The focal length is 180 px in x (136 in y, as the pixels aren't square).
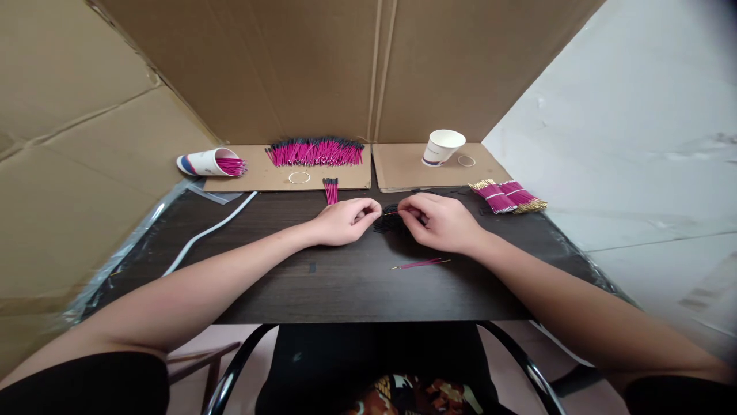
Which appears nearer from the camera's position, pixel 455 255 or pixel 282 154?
pixel 455 255

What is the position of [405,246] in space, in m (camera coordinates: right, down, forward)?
(0.078, 0.088, 0.327)

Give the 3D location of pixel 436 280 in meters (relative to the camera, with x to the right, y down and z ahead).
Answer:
(0.119, 0.150, 0.291)

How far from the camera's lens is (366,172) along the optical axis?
431 mm

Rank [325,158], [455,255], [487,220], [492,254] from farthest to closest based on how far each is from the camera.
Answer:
[325,158]
[487,220]
[455,255]
[492,254]

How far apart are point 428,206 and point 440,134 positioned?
0.25 meters

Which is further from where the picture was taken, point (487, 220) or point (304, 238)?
point (487, 220)

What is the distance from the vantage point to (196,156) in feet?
1.18

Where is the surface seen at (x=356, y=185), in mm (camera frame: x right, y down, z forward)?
(-11, -69, 405)

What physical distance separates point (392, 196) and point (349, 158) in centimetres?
16.5

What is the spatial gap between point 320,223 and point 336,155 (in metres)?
0.25

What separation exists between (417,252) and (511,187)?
28.7 centimetres

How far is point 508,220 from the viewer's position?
0.37 m

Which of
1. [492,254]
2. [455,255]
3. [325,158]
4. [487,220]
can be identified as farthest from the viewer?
[325,158]

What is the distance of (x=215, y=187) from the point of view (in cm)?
39.6

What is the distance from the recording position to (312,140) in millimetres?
452

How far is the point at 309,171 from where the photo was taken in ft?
1.40

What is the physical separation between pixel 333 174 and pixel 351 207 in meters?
0.17

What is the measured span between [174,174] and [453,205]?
0.54m

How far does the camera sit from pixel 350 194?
404 millimetres

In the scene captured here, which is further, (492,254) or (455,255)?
(455,255)

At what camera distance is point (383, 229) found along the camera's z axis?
0.35m

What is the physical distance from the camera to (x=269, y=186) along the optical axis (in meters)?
0.40
